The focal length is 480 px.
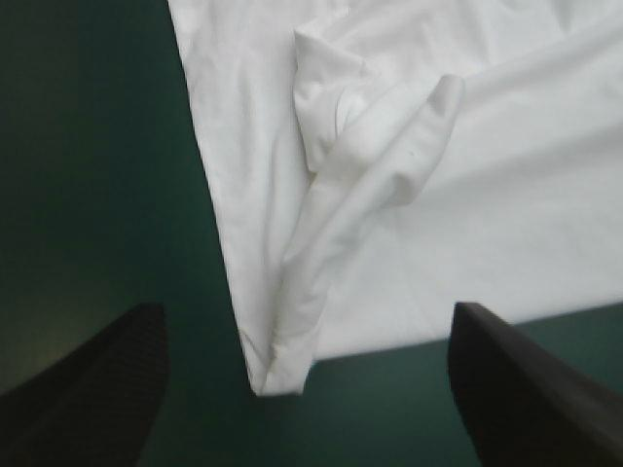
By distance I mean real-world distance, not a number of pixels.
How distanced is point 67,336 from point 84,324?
0.01 meters

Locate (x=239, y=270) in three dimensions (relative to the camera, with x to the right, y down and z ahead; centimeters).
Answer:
(-4.2, 3.8, 29.9)

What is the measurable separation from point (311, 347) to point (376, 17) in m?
0.24

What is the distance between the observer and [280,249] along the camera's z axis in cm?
30.2

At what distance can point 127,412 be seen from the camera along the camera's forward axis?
0.10 meters

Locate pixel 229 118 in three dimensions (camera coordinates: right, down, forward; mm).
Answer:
(-53, -62, 325)

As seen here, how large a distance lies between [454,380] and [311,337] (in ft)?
0.54

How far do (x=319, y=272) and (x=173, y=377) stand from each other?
11.1 cm

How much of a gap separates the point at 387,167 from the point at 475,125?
0.11m

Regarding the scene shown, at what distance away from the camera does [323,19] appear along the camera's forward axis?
1.150ft

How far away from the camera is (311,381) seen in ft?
0.95

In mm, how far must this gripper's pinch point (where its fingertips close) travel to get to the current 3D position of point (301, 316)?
147

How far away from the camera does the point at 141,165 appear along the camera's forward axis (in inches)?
12.40

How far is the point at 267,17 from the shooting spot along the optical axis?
0.35m

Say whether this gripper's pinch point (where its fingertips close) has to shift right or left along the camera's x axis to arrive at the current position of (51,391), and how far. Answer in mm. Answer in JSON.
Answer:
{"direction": "left", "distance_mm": 43}

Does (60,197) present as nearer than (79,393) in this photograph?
No

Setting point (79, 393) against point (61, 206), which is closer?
point (79, 393)

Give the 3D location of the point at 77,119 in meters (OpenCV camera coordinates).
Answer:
(-0.152, -0.060, 0.320)

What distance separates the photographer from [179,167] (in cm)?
31.6

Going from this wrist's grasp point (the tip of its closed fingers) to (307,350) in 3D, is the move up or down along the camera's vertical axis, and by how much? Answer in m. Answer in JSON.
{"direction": "down", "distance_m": 0.048}

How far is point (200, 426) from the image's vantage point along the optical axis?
0.924 feet

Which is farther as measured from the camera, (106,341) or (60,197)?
(60,197)

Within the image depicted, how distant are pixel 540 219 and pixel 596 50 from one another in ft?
0.46

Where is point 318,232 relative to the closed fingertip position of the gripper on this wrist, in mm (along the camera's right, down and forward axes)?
(4, -19, 144)

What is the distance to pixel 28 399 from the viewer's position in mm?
75
